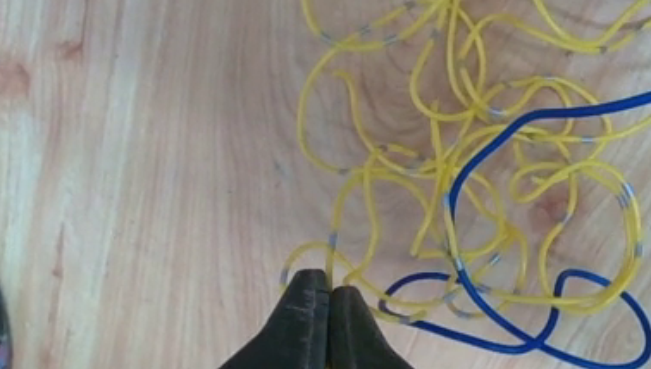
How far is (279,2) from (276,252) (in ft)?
0.239

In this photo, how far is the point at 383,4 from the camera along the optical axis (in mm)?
186

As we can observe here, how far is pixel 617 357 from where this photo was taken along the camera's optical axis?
0.679 ft

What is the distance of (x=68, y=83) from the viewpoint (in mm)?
217

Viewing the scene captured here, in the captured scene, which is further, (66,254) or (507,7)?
(66,254)

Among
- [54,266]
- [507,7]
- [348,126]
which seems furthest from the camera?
[54,266]

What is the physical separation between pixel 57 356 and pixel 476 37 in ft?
0.586

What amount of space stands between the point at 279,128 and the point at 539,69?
70mm

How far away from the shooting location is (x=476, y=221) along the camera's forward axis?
202 millimetres

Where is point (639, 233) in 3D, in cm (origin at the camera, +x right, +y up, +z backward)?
(8.2, -1.3, -19.2)

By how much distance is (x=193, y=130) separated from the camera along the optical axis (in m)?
0.212

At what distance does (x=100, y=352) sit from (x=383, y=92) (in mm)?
136

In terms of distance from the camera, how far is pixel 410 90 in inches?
7.59

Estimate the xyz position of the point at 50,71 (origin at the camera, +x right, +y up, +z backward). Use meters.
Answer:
(-0.079, 0.033, -0.216)

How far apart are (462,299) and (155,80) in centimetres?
10.6

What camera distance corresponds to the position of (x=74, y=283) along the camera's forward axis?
0.801 ft

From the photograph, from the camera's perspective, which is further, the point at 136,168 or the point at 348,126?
the point at 136,168

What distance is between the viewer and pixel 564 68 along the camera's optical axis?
0.181 metres

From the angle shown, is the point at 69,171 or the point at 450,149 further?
the point at 69,171

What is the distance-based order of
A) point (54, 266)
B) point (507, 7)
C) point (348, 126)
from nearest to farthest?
point (507, 7), point (348, 126), point (54, 266)

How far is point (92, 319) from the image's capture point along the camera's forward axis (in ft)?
0.816

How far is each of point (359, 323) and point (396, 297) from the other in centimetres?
10.4

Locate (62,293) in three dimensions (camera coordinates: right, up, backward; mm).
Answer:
(-87, -36, -247)
